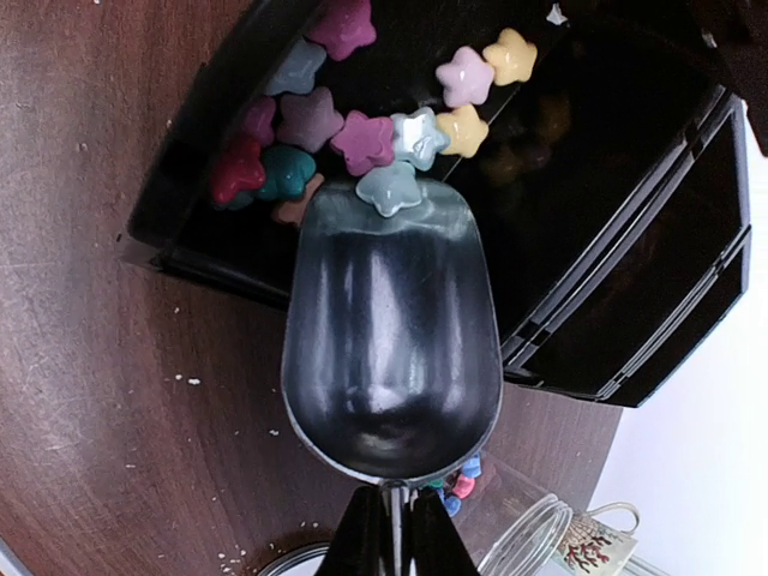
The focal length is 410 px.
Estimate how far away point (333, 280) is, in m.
0.112
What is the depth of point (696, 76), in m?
0.096
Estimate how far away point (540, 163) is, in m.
0.139
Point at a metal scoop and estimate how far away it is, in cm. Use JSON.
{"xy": [393, 360], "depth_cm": 10.3}
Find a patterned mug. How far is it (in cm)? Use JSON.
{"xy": [593, 549], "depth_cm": 41.1}
